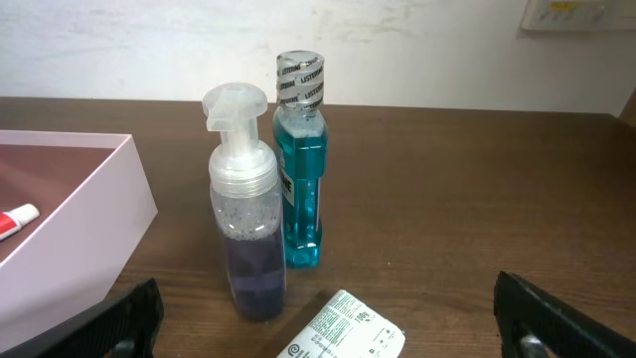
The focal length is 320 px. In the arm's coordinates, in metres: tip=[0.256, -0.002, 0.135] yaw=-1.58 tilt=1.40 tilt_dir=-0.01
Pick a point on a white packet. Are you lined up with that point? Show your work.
White packet: at (348, 332)
Going straight down, the gripper lands: below the picture
Error right in the picture ≈ 0.024 m
Error up in the picture ≈ 0.056 m
Picture right, in the arm's axes = (cos(yaw), sin(yaw)) = (cos(-1.58), sin(-1.58)) = (-0.009, -1.000)
Picture up, in the arm's axes = (-sin(yaw), cos(yaw)) = (1.000, -0.009)
Move = error right · picture right + error up · picture up = 0.024 · (-0.009, -1.000) + 0.056 · (1.000, -0.009) = (0.056, -0.025) m
Goal = tip + move = (0.256, -0.002) + (0.056, -0.025) = (0.312, -0.027) m
Distance to move = √(0.056² + (-0.025)²) = 0.061 m
Lined up (within 0.02 m)? 0.061 ≥ 0.02, so no
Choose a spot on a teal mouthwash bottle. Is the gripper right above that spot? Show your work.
Teal mouthwash bottle: at (299, 120)
Going straight down, the gripper lands: below the picture
Error right in the picture ≈ -0.011 m
Error up in the picture ≈ 0.140 m
Picture right, in the arm's axes = (cos(yaw), sin(yaw)) = (cos(-1.58), sin(-1.58)) = (-0.009, -1.000)
Picture up, in the arm's axes = (-sin(yaw), cos(yaw)) = (1.000, -0.009)
Move = error right · picture right + error up · picture up = -0.011 · (-0.009, -1.000) + 0.140 · (1.000, -0.009) = (0.140, 0.010) m
Goal = tip + move = (0.256, -0.002) + (0.140, 0.010) = (0.396, 0.008) m
Distance to move = √(0.140² + 0.010²) = 0.140 m
Lined up (within 0.02 m)? 0.140 ≥ 0.02, so no
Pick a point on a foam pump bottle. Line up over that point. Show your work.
Foam pump bottle: at (243, 173)
Going straight down, the gripper lands: below the picture
Error right in the picture ≈ -0.040 m
Error up in the picture ≈ 0.092 m
Picture right, in the arm's axes = (cos(yaw), sin(yaw)) = (cos(-1.58), sin(-1.58)) = (-0.009, -1.000)
Picture up, in the arm's axes = (-sin(yaw), cos(yaw)) = (1.000, -0.009)
Move = error right · picture right + error up · picture up = -0.040 · (-0.009, -1.000) + 0.092 · (1.000, -0.009) = (0.092, 0.039) m
Goal = tip + move = (0.256, -0.002) + (0.092, 0.039) = (0.348, 0.037) m
Distance to move = √(0.092² + 0.039²) = 0.100 m
Lined up before the move (within 0.02 m)? 0.100 ≥ 0.02, so no
